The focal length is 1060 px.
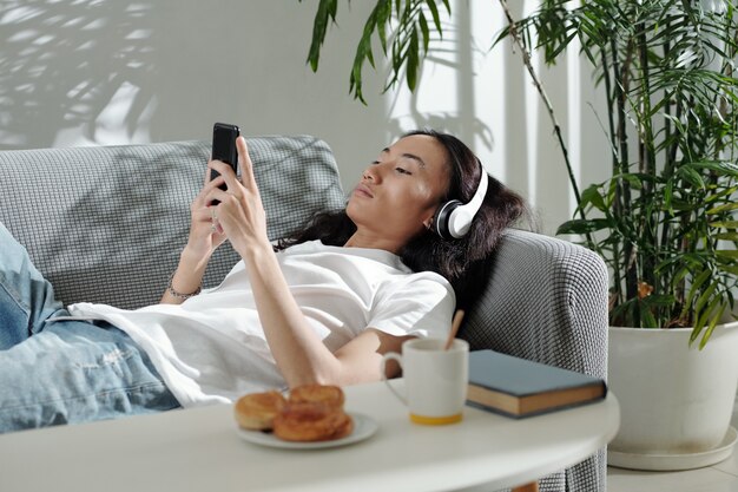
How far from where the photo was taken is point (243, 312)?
1770 millimetres

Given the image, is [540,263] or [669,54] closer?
[540,263]

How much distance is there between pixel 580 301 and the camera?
1699mm

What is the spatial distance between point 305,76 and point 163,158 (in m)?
0.97

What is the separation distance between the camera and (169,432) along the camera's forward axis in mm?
1116

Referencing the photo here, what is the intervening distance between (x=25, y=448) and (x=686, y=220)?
1.84 meters

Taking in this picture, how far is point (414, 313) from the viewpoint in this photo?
5.47ft

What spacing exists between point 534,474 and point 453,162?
1.07m

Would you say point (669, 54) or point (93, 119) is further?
point (93, 119)

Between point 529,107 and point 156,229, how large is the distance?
5.57 feet

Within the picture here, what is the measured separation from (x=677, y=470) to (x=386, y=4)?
1290 millimetres

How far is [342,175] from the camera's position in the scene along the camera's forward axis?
10.6 feet

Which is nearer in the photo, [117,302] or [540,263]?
[540,263]

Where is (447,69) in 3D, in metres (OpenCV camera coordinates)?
(0.25, -0.56, 3.34)

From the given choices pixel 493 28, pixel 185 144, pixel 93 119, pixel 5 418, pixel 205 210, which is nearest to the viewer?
pixel 5 418

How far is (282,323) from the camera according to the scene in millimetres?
1511

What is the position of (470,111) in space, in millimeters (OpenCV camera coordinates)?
(327, -431, 3395)

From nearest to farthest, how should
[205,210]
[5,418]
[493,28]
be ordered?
[5,418]
[205,210]
[493,28]

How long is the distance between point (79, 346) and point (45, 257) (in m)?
0.43

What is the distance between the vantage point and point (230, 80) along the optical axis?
3.00m

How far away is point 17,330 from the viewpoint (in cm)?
188

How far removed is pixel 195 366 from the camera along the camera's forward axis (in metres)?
1.67

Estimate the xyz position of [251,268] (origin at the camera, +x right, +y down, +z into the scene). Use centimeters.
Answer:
(-17, 3, 155)
